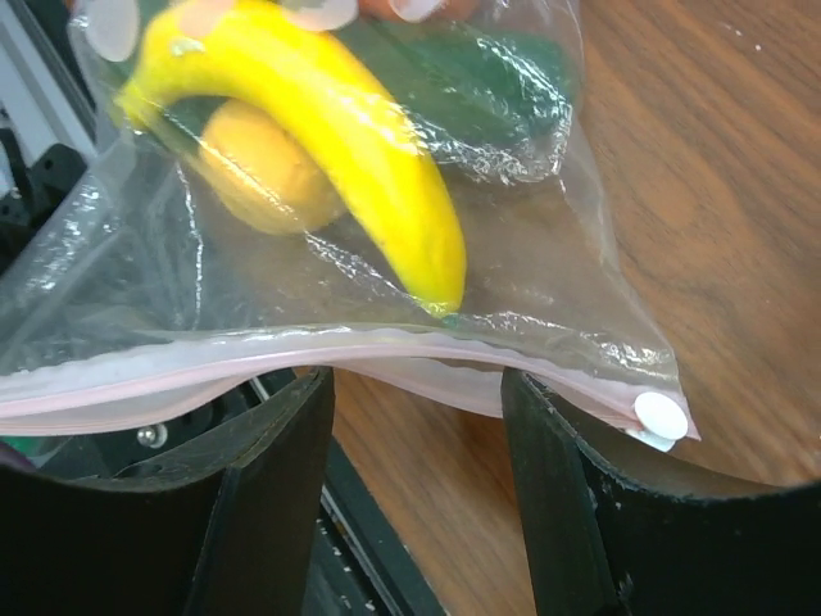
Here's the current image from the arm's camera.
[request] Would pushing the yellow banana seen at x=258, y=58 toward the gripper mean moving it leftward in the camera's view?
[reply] No
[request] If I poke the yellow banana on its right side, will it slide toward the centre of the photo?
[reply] No
